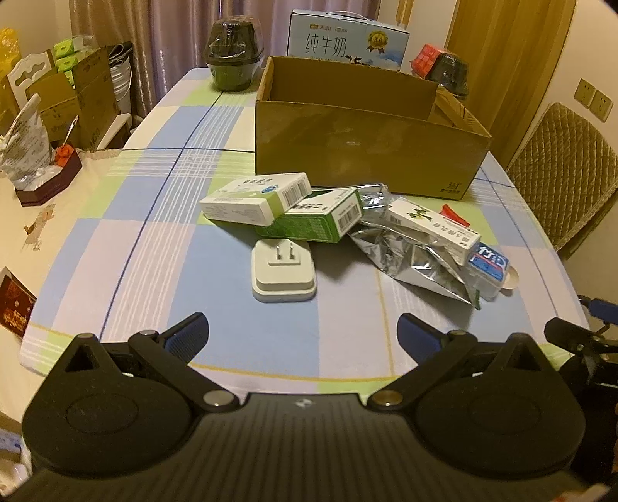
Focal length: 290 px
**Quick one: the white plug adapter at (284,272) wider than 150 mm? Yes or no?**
No.

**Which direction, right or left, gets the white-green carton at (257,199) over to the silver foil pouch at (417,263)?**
right

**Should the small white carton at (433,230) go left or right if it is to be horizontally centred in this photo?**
left

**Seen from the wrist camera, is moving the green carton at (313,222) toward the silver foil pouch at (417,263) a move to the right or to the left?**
right

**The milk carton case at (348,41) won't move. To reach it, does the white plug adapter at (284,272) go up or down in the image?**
up

